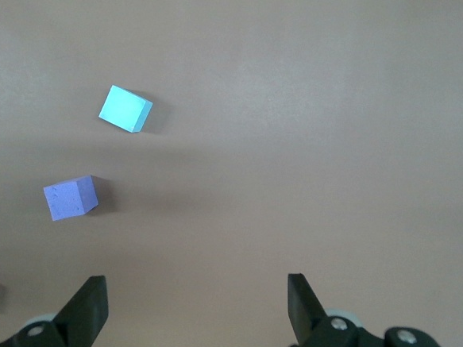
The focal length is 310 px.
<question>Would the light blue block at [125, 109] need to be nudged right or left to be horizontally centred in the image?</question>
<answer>Right.</answer>
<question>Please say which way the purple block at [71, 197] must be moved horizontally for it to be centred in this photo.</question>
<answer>Right.</answer>
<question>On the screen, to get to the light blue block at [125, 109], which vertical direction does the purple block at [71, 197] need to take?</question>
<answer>Up.</answer>
